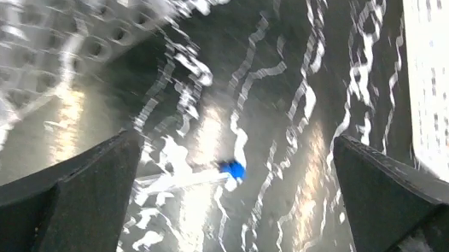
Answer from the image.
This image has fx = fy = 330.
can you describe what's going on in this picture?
two dark gripper fingers reach in from the bottom corners over a dark, shiny surface with white marble-like veins. a slim pale object with a blue end lies between them. there's a greyish piece full of holes at the top left and a white one with small holes along the right edge.
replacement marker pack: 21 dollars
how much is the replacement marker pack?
21 dollars
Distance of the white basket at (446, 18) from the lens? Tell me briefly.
Depth: 27.2cm.
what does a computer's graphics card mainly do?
it handles drawing images and video so they can be shown on a screen.
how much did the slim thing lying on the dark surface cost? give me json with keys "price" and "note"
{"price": null, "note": "can't tell the price from a photo"}
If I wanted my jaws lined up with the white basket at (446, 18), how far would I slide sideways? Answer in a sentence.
It comes to 16.9cm right.
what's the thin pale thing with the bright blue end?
it looks like a pen or marker
